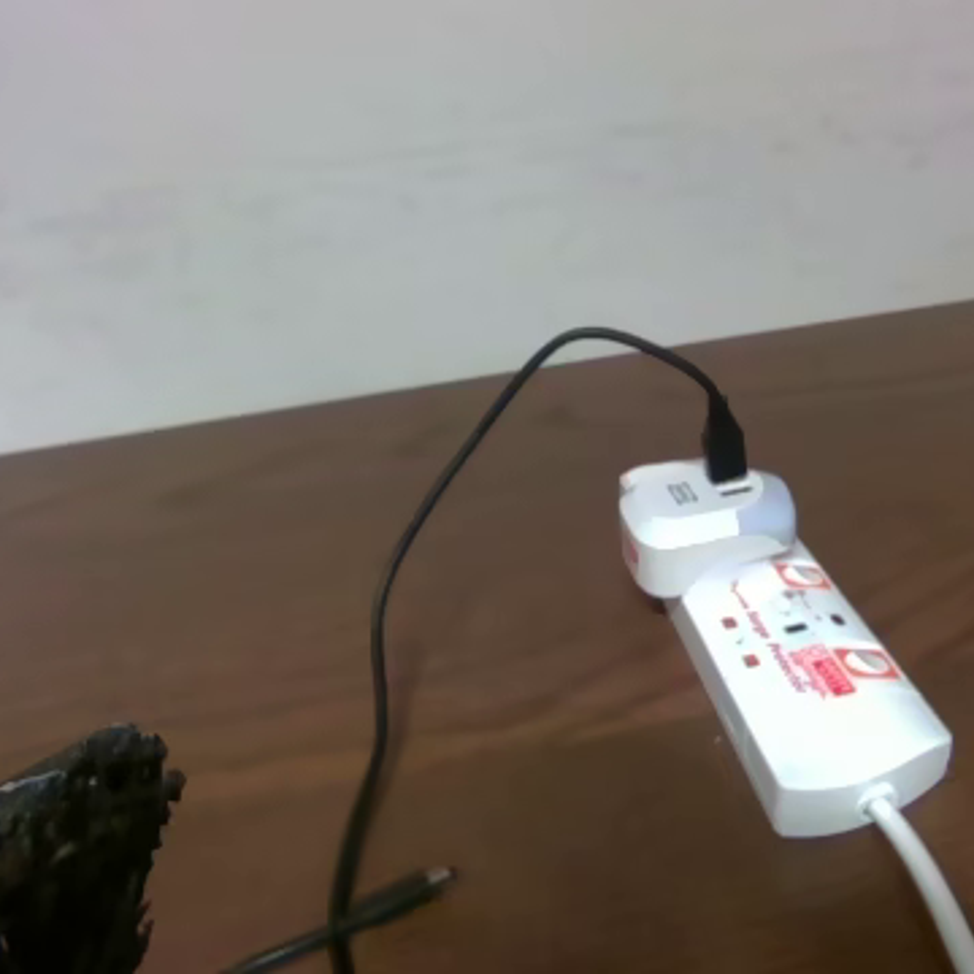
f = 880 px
<question>Euclidean distance, fingertips → the socket at (807, 675)?</question>
<answer>My estimate: 227 mm.</answer>
